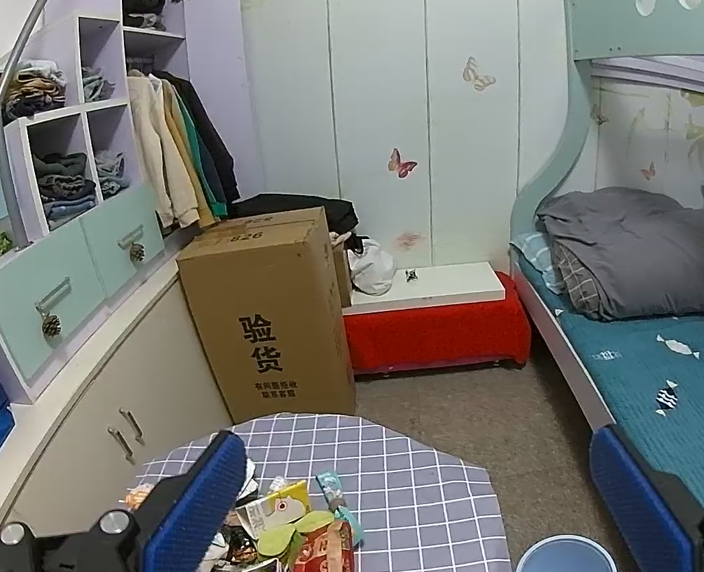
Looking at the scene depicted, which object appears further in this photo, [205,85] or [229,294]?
[205,85]

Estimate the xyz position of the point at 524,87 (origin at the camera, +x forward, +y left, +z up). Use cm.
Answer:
(155.8, -70.9, 87.2)

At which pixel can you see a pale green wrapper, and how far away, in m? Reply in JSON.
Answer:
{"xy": [291, 540], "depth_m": 0.464}

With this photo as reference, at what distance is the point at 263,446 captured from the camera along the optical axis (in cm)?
65.1

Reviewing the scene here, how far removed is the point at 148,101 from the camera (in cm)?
119.0

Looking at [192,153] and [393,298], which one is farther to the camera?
[393,298]

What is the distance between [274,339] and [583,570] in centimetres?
113.2

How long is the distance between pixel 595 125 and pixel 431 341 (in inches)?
48.87

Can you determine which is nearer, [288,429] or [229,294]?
[288,429]

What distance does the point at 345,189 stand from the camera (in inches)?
71.99

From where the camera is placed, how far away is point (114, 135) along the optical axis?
1.18 m

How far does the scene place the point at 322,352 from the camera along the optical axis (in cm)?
134.7

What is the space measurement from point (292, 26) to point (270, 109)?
1.237ft

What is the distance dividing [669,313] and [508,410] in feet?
2.46

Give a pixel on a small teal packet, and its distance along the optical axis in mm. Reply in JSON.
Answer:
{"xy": [337, 492], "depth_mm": 531}

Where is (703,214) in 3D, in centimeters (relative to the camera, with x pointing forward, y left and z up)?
(122.1, -137.0, 31.5)

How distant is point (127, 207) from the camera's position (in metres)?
1.13

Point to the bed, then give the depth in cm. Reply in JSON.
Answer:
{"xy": [687, 376], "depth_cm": 94.2}

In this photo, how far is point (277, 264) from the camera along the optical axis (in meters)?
1.20

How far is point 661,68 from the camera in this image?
136.4 centimetres
